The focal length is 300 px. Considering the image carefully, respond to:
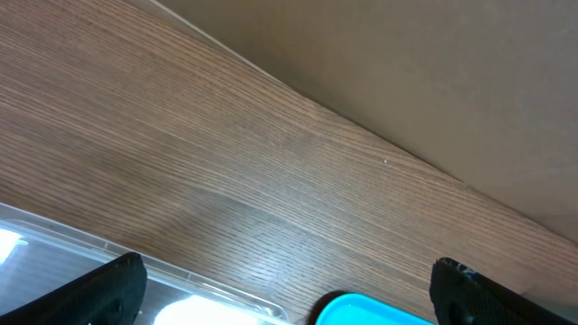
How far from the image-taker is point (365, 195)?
1.312ft

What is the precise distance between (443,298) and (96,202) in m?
0.323

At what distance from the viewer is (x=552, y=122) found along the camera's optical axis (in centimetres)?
29.1

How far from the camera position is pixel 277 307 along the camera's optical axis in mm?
327

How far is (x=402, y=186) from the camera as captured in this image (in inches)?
16.61

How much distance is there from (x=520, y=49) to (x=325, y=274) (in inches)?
11.46

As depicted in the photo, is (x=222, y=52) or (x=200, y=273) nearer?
(x=200, y=273)

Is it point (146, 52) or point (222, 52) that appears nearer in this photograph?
point (146, 52)

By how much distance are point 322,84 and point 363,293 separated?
26.8cm

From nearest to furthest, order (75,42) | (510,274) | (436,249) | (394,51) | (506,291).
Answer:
(506,291) < (394,51) < (75,42) < (436,249) < (510,274)

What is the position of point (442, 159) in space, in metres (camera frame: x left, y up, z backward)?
(-0.220, 0.004, -0.426)

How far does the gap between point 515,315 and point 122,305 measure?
3.81 inches

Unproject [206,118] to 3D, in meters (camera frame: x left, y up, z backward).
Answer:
(0.099, 0.053, -0.361)

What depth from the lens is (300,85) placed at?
40.4 centimetres

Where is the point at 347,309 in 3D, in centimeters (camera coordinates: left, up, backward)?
(-6.8, -17.3, -34.8)

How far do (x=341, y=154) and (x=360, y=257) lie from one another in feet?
0.443

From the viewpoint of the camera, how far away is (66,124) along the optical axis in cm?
31.3

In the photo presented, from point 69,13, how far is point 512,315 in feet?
1.512

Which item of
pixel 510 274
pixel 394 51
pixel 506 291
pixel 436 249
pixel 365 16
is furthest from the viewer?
pixel 510 274

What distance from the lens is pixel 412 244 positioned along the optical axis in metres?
0.402

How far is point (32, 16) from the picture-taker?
33.1cm

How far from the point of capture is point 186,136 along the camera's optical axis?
0.348 metres

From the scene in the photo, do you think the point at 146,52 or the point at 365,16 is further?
the point at 146,52
